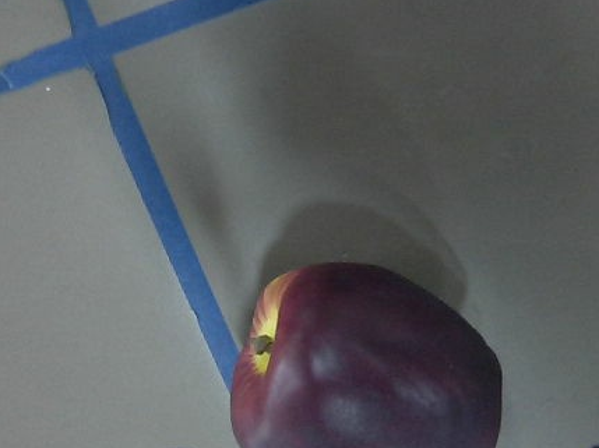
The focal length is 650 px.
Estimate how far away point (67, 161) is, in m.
0.219
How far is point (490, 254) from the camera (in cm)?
23.4
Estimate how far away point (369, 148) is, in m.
0.222
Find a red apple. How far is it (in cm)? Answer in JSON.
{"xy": [366, 392], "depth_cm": 18.1}
